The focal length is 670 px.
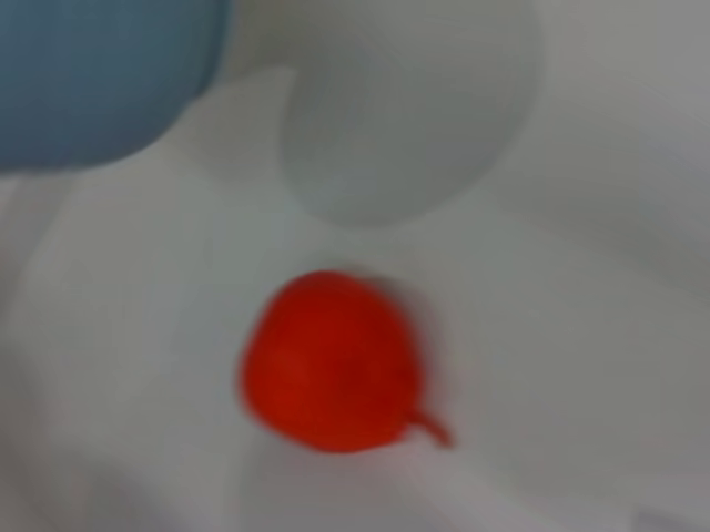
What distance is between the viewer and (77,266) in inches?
16.76

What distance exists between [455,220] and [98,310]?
8.90 inches

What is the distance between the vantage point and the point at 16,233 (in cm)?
46.7

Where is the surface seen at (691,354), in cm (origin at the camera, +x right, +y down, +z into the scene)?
(12.1, 3.2, 25.0)

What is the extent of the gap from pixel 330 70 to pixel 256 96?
50mm

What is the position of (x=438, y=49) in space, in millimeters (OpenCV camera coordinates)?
(39, -112, 347)

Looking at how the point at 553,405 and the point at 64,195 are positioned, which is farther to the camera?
the point at 64,195

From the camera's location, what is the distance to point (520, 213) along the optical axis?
0.298m

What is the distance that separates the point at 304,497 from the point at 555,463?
113mm

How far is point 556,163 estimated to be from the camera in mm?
298

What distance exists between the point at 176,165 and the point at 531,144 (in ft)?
0.717

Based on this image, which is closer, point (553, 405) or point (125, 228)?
point (553, 405)

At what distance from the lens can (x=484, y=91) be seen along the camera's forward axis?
32.7 centimetres

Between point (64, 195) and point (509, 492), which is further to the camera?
point (64, 195)

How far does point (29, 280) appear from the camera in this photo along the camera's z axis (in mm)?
443

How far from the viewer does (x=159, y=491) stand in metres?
0.343

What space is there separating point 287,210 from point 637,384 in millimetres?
193

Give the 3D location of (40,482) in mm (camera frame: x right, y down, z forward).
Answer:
(-183, 122, 385)

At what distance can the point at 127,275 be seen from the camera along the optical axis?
40.2 centimetres

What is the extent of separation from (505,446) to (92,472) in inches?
9.02

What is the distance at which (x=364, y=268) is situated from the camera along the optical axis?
1.071 ft
